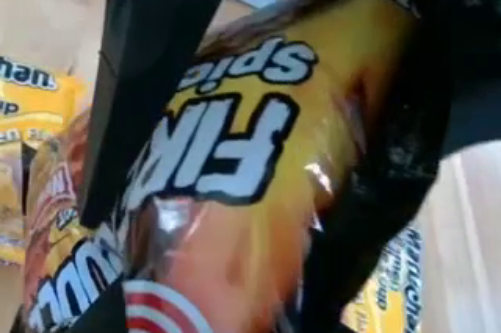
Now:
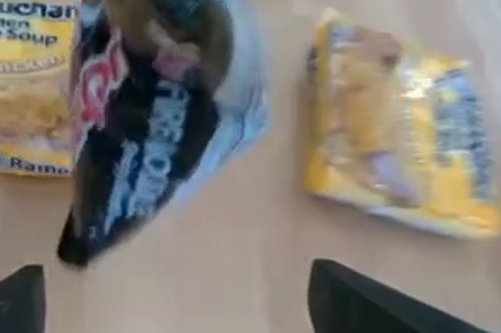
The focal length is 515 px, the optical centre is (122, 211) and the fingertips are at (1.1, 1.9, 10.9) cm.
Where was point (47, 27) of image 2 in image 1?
[9, 91]
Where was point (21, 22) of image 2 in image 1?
out of view
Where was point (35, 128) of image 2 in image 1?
out of view
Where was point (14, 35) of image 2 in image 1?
out of view
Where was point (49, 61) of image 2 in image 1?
[4, 136]
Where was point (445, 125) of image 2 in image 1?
[387, 262]
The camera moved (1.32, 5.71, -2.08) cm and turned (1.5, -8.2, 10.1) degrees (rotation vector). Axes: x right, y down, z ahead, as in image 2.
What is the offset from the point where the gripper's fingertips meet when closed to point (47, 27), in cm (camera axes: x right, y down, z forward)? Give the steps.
Match in image 1: (9, 91)
Lens distortion: small
With the camera's turn undone = (9, 91) rotated by (-1.5, 8.2, -10.1) degrees = (67, 122)
Shift in y = 122 − 27 = 95 px
Pixels from centre = 122 − 211 = -89 px
Depth = (focal length × move down − pixels from centre × move ahead) ÷ shift = (515 × 5.71 − (-89) × (-2.08)) ÷ 95 = (2940.65 − 185.12) ÷ 95 = 2755.53 ÷ 95 = 29.0 cm
Right of the camera = (x − centre x) × depth ÷ focal length = (47 − 122) × 29.0 ÷ 515 = -4.2 cm
Down from the camera = (y − centre y) × depth ÷ focal length = (27 − 211) × 29.0 ÷ 515 = -10.4 cm
Offset = (right, down, depth) − fingertips = (-4.2, -10.4, 29.0) − (1.1, 1.9, 10.9) = (-5.3, -12.3, 18.1) cm
Between the fingers? no
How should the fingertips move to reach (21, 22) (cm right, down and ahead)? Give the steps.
Match in image 1: out of view, so can't triangulate
Estimated depth ≈ 28.5 cm
Right of the camera = (x − centre x) × depth ÷ focal length = (21 − 122) × 28.5 ÷ 515 = -5.6 cm
Down from the camera = (y − centre y) × depth ÷ focal length = (22 − 211) × 28.5 ÷ 515 = -10.5 cm
Offset = (right, down, depth) − fingertips = (-5.6, -10.5, 28.5) − (1.1, 1.9, 10.9) = (-6.7, -12.4, 17.6) cm
Between the fingers? no
